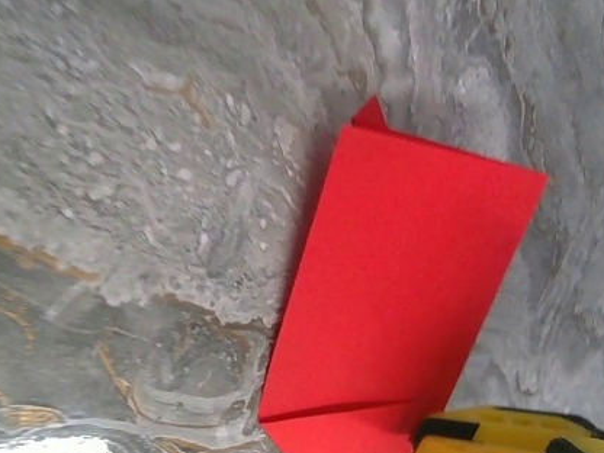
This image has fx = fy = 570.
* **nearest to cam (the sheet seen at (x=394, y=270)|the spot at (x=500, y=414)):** The sheet seen at (x=394, y=270)
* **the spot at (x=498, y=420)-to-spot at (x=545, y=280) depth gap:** 9.4 centimetres
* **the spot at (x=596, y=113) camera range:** 32.1 centimetres
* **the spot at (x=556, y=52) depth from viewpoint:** 27.2 centimetres
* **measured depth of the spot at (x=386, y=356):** 21.2 centimetres
